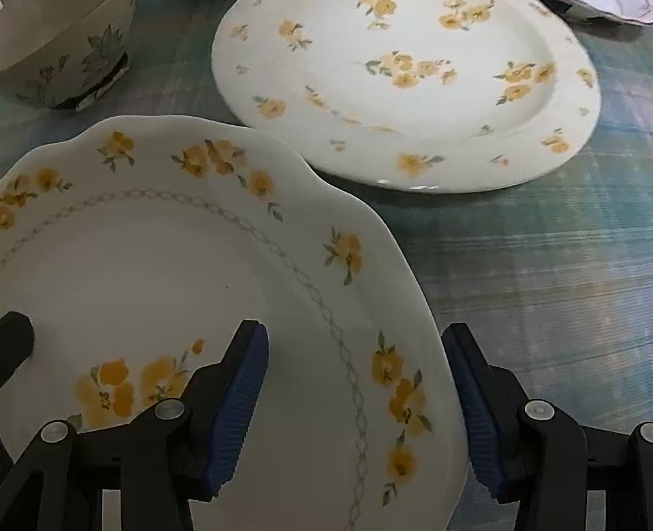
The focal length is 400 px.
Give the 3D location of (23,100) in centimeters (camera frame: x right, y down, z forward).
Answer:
(-17.4, -8.7, 16.7)

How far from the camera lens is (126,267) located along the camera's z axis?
13.9cm

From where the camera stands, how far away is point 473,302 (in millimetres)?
158

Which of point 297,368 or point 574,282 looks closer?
point 297,368

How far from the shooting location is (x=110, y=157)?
136 mm

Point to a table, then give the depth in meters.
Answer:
(650, 276), 0.155 meters

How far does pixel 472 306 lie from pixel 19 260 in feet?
0.622

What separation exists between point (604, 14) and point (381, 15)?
0.546 feet

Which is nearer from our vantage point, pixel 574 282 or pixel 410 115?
pixel 574 282

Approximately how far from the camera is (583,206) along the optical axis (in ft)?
0.561

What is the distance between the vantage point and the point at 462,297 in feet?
0.521

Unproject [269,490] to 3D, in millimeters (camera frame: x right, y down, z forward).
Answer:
(-18, 69, 110)

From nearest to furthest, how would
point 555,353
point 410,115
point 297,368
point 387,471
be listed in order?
point 387,471
point 297,368
point 555,353
point 410,115

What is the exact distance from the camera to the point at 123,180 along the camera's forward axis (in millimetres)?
139

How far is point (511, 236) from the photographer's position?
0.549 ft

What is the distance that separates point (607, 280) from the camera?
0.156 meters

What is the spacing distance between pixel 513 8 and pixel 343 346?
0.225m

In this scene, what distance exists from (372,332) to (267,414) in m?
0.043
